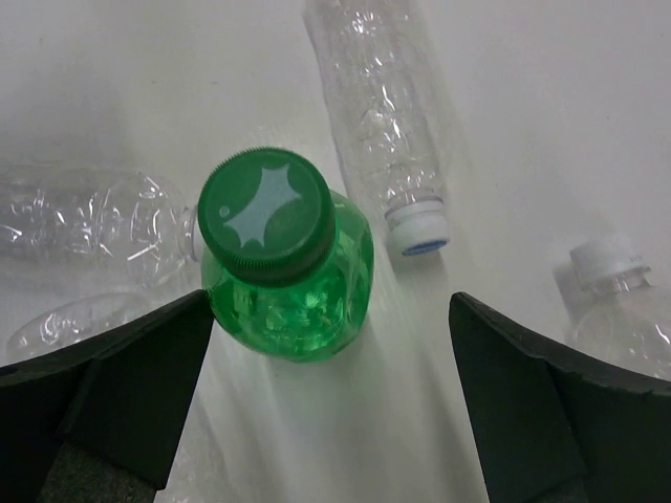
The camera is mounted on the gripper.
The gap between the jaw tips and the green bottle is about 6.5 cm.
